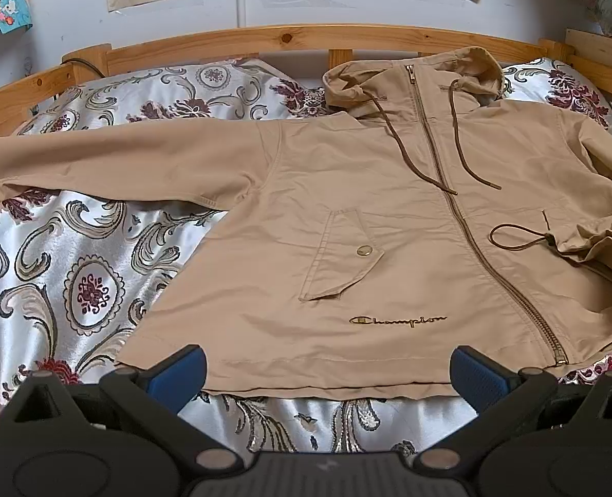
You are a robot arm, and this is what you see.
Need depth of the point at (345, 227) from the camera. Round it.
Approximately 37 centimeters.
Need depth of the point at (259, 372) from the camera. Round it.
Approximately 23 centimeters.
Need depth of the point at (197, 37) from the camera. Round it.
Approximately 69 centimeters.
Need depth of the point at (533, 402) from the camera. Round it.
Approximately 7 centimeters.
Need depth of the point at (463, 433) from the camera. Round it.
Approximately 6 centimeters.
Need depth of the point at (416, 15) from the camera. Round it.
Approximately 71 centimeters.
